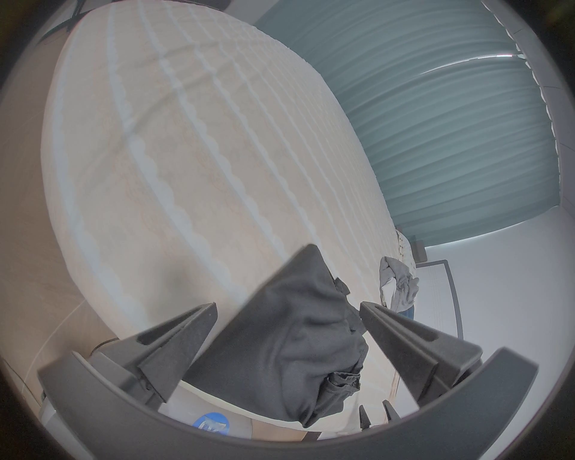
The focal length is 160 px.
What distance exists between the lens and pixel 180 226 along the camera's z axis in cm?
11.7

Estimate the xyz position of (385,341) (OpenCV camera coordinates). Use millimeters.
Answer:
(47, 53, 56)

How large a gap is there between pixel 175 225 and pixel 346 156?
2.028 feet

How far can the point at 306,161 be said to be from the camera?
0.30 metres

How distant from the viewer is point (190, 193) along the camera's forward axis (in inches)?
5.08

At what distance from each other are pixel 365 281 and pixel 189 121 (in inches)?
19.71

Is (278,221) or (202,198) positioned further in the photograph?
(278,221)

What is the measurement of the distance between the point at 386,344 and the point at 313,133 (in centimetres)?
43.6

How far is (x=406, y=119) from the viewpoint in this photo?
957 millimetres

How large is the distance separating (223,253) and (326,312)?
0.479 feet

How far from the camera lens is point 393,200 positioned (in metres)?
1.41

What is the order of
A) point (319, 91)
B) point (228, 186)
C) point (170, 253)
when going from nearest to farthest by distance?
point (170, 253) → point (228, 186) → point (319, 91)

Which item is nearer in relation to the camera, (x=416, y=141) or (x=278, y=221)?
(x=278, y=221)

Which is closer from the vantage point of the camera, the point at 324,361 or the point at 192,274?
the point at 192,274

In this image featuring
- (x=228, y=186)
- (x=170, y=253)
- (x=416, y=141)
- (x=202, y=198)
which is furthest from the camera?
(x=416, y=141)

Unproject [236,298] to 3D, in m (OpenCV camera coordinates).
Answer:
(-0.049, 0.066, 0.139)

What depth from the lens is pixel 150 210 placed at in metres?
0.10

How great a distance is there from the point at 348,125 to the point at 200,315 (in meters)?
1.21

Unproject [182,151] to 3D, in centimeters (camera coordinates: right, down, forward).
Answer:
(-10.4, -7.9, 12.8)

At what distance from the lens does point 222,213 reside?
15.0cm

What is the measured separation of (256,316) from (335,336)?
0.468 feet

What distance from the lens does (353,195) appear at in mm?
469
